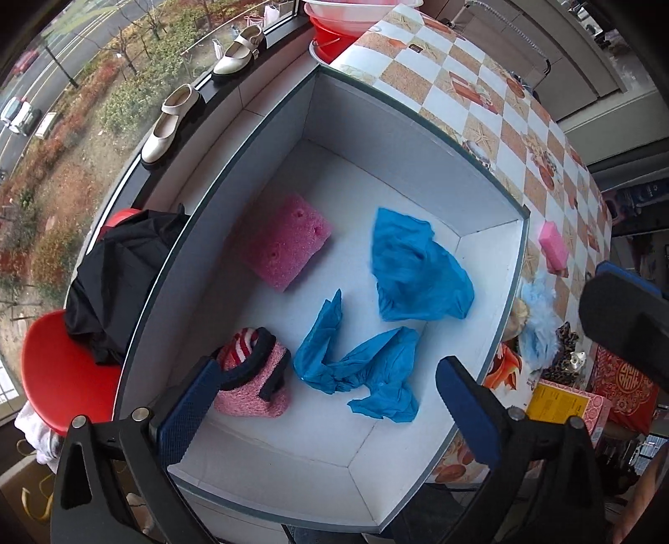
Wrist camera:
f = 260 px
Input: 1 inch of clearance, enough for the pink sponge?
Output: no
Input: What would a ruler say the pink sponge is, lengthwise?
Output: 2.7 inches
Input: Guess how far the white box is from the lens.
Output: 7.5 inches
